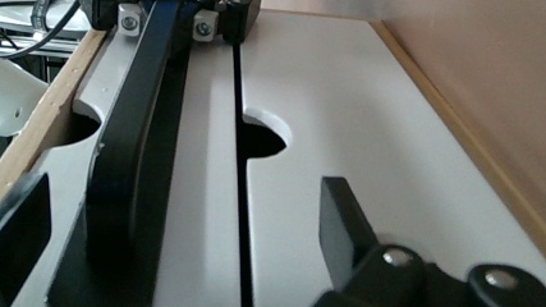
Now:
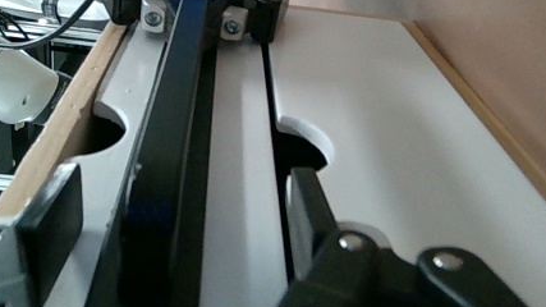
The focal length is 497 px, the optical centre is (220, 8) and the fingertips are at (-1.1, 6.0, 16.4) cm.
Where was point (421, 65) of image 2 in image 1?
[383, 60]
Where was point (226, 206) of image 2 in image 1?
[189, 187]
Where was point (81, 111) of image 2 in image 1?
[60, 108]
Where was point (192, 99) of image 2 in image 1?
[156, 89]
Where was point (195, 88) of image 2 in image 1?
[159, 81]
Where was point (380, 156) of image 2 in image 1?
[335, 141]
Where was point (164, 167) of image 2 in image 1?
[124, 145]
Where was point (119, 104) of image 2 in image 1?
[96, 101]
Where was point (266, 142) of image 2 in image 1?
[230, 131]
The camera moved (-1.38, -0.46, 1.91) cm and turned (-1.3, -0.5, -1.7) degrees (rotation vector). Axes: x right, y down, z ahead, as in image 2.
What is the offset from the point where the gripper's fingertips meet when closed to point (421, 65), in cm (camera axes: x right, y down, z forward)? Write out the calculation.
In image 1: (383, 60)
Lens distortion: small
With the camera's turn undone = (383, 60) rotated by (1.3, 0.5, 1.7) degrees = (386, 54)
Parallax in x = 386 − 421 = -35 px
Pixels from centre = 386 − 220 = 166 px
Depth = (focal length × move right − pixels from centre × move ahead) ÷ parallax = (497 × (-1.38) − 166 × 1.91) ÷ (-35) = (-685.86 − 317.06) ÷ (-35) = -1002.92 ÷ (-35) = 28.7 cm
Right of the camera = (x − centre x) × depth ÷ focal length = (421 − 220) × 28.7 ÷ 497 = 11.6 cm
Down from the camera = (y − centre y) × depth ÷ focal length = (65 − 8) × 28.7 ÷ 497 = 3.3 cm
Offset = (right, down, depth) − fingertips = (11.6, 3.3, 28.7) − (-1.1, 6.0, 16.4) = (12.7, -2.7, 12.3) cm
Between the fingers? no
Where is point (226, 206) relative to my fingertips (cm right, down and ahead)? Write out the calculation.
In image 1: (189, 187)
Lens distortion: small
With the camera's turn undone = (189, 187) rotated by (1.3, 0.5, 1.7) degrees = (188, 173)
Parallax in x = 188 − 226 = -38 px
Pixels from centre = 188 − 220 = -32 px
Depth = (focal length × move right − pixels from centre × move ahead) ÷ parallax = (497 × (-1.38) − (-32) × 1.91) ÷ (-38) = (-685.86 − (-61.12)) ÷ (-38) = -624.74 ÷ (-38) = 16.4 cm
Right of the camera = (x − centre x) × depth ÷ focal length = (226 − 220) × 16.4 ÷ 497 = 0.2 cm
Down from the camera = (y − centre y) × depth ÷ focal length = (206 − 8) × 16.4 ÷ 497 = 6.5 cm
Offset = (right, down, depth) − fingertips = (0.2, 6.5, 16.4) − (-1.1, 6.0, 16.4) = (1.3, 0.5, 0.0) cm
Between the fingers? yes
